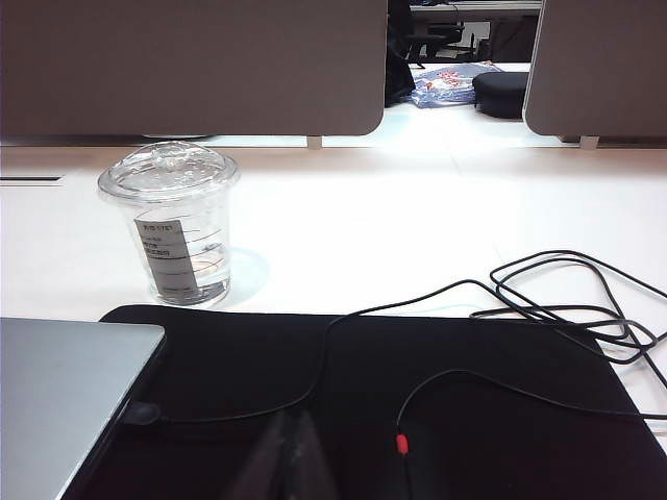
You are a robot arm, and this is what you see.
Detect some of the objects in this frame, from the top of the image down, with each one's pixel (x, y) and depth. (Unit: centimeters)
- gray desk divider: [599, 68]; 62.8 cm
- gray desk divider: [315, 69]; 63.8 cm
- clear plastic bag: [445, 85]; 100.4 cm
- black case: [498, 94]; 82.6 cm
- clear plastic cup: [173, 196]; 31.1 cm
- black cable: [620, 330]; 34.4 cm
- silver laptop: [65, 385]; 27.5 cm
- black cable: [403, 408]; 27.5 cm
- black desk mat: [469, 439]; 25.8 cm

